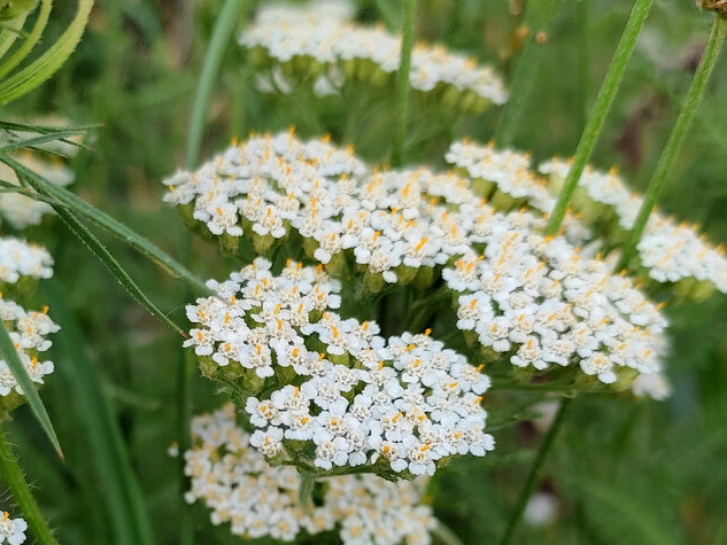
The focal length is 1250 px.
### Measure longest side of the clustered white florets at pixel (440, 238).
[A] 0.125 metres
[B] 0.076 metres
B

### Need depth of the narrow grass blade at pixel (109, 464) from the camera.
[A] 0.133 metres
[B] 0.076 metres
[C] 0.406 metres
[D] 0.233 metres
D

